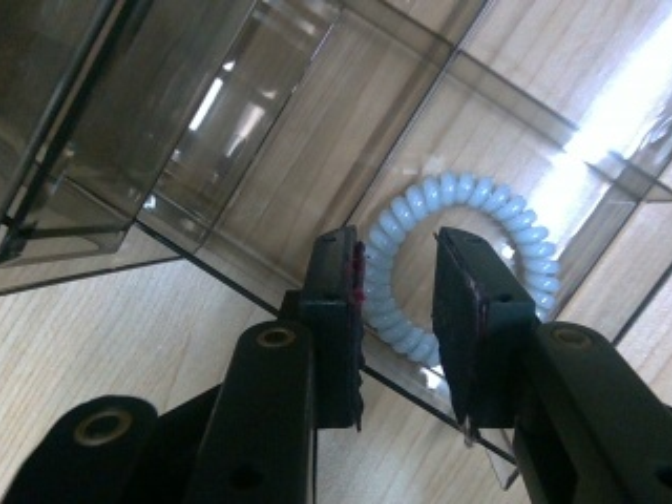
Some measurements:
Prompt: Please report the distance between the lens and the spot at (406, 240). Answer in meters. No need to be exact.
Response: 0.12

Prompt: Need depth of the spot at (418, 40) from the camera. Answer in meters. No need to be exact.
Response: 0.12

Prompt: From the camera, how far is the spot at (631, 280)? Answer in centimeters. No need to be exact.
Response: 12

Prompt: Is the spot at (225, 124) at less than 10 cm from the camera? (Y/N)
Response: N

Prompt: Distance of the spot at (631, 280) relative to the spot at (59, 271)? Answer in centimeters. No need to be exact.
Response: 14

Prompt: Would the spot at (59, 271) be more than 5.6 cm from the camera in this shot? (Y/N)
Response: Y

